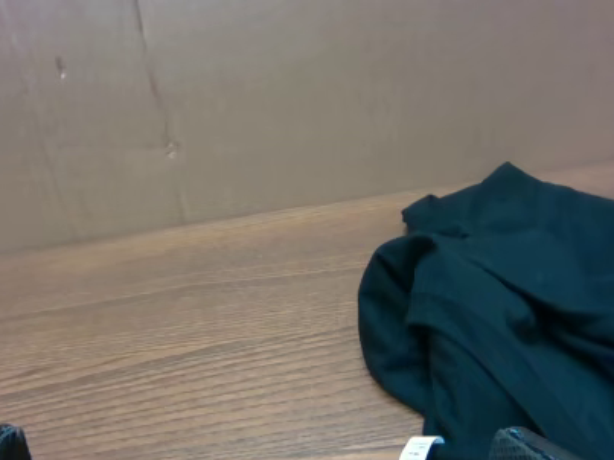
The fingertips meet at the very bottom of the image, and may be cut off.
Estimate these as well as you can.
So how far away from us is the dark garment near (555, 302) in this picture?
(a) 10.9 cm
(b) 18.5 cm
(c) 31.7 cm
c

How far to the side of the end effector does the dark garment lie?
(a) right: 19.0 cm
(b) left: 19.0 cm
a

